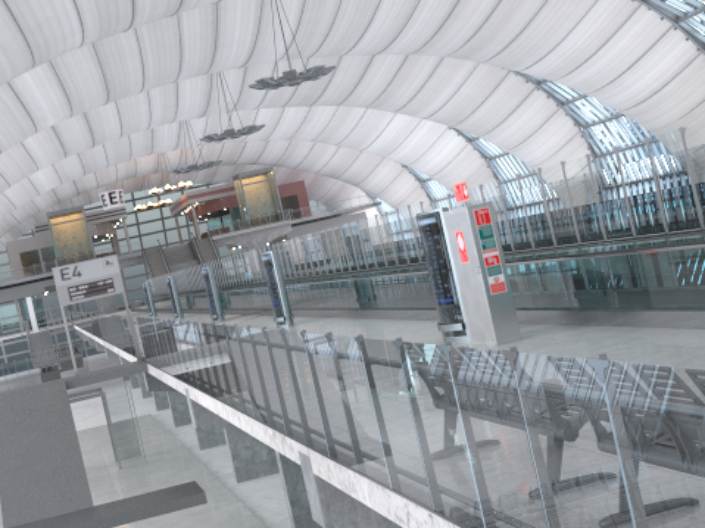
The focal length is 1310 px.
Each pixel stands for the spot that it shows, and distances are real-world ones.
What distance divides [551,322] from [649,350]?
4.88m

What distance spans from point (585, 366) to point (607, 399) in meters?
0.19

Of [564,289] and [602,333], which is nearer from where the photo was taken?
[602,333]

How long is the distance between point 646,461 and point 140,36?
189ft

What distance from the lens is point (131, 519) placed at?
22.7 metres

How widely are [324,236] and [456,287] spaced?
773 inches

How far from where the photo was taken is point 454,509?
7427mm

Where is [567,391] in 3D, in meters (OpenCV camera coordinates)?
(0.88, 0.53, 5.39)

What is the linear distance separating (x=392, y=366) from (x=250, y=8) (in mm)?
54942

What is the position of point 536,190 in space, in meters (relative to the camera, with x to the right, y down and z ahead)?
(3.04, -1.22, 21.69)

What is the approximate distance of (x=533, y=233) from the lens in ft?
73.0

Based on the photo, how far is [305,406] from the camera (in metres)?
11.3

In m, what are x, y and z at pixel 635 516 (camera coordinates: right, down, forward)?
(1.07, 0.96, 5.01)

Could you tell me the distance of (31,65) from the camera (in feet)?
155

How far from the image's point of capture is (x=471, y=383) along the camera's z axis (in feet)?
21.7

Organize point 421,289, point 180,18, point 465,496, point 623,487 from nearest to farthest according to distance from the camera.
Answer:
point 623,487 < point 465,496 < point 421,289 < point 180,18

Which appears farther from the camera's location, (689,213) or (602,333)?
(689,213)

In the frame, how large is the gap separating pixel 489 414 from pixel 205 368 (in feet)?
39.5

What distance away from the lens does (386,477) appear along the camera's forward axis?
29.1 feet

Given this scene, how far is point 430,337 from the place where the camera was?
65.6 ft

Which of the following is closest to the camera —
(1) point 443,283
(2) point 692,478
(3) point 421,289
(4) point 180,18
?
(2) point 692,478

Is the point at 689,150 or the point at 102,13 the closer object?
the point at 689,150

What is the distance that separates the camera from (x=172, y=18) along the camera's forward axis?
59937 mm
